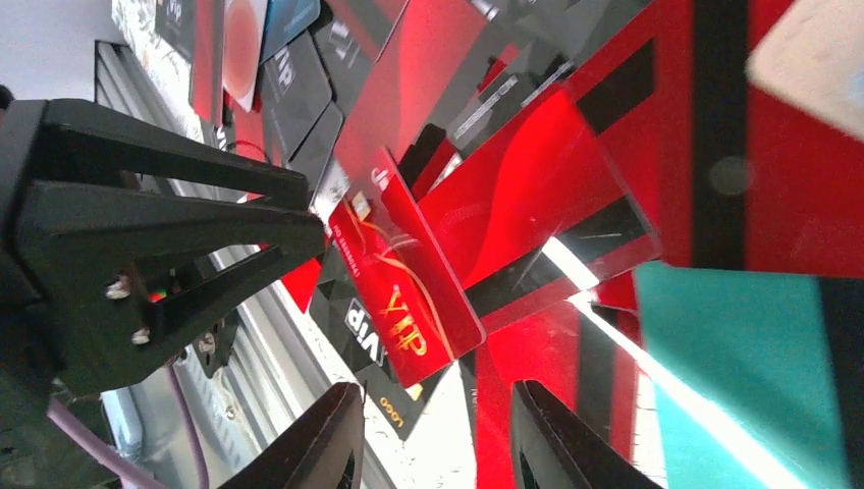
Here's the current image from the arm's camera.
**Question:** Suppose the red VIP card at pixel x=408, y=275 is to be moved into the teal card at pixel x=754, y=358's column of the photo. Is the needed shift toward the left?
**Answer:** No.

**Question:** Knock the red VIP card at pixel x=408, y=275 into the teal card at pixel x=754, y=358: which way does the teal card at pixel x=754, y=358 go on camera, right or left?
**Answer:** Right.

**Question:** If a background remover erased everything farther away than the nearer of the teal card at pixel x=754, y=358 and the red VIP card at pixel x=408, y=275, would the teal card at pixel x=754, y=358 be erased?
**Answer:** No.

